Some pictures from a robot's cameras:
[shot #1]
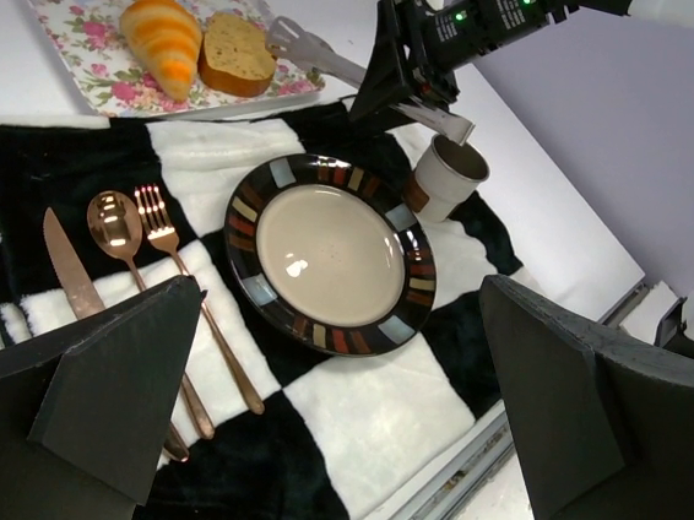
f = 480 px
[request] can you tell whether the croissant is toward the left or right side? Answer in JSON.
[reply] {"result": "left"}
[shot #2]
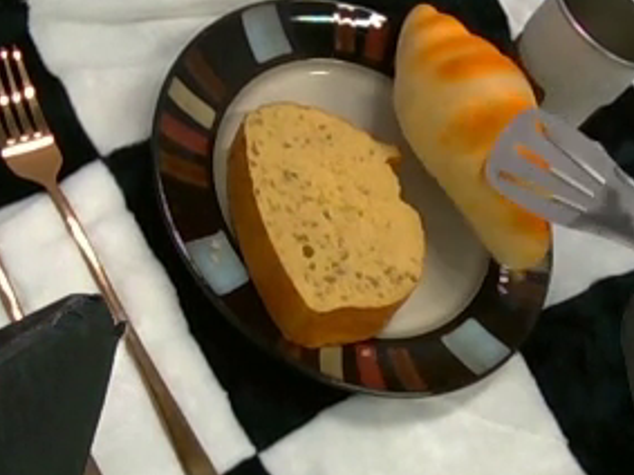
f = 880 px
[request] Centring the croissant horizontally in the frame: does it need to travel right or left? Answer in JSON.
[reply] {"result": "left"}
